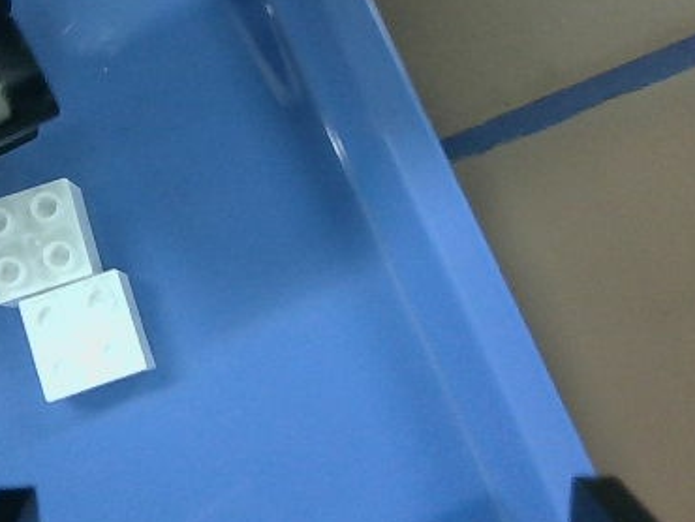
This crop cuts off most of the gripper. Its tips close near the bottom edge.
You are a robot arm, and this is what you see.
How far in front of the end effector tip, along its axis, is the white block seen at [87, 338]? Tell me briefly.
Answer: 10.1 centimeters or so.
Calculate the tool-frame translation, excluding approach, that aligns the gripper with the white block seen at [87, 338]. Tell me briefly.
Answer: 5.6 centimeters to the left and 0.1 centimeters up, roughly.
